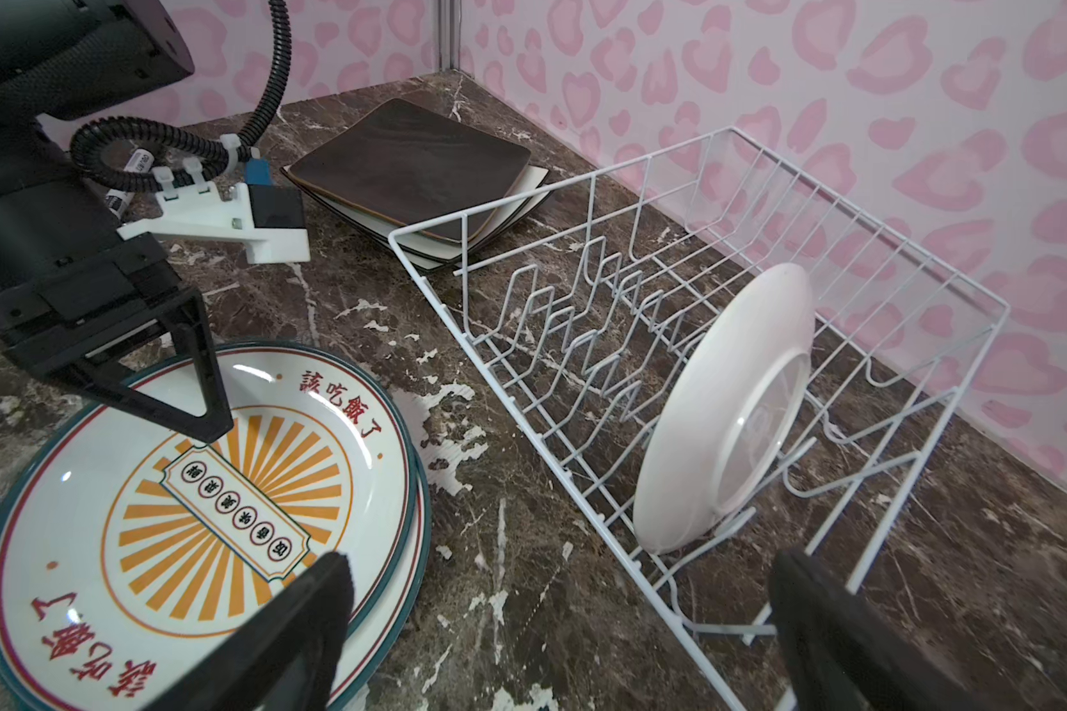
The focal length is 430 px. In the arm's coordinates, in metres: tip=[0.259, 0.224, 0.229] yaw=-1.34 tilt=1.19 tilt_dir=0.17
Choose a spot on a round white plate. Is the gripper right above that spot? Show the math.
Round white plate: pixel (739, 389)
Spot straight below the gripper: (491, 674)
Gap right in the picture: about 0.108 m
Gap up in the picture: about 0.099 m
Picture right, in the arm's axes = (cos(yaw), sin(yaw)) = (cos(-1.34), sin(-1.34)) = (0.229, -0.973)
Picture up, in the arm's axes = (-sin(yaw), cos(yaw)) = (0.973, 0.229)
Move = gap right * picture right + gap up * picture up = 0.108 * (0.229, -0.973) + 0.099 * (0.973, 0.229) = (0.121, -0.082) m
Target = tip + move = (0.259, 0.224) + (0.121, -0.082) = (0.380, 0.142) m
Distance to move = sqrt(0.121^2 + (-0.082)^2) = 0.146 m
Lined up (within 0.02 m)? 0.146 >= 0.02, so no
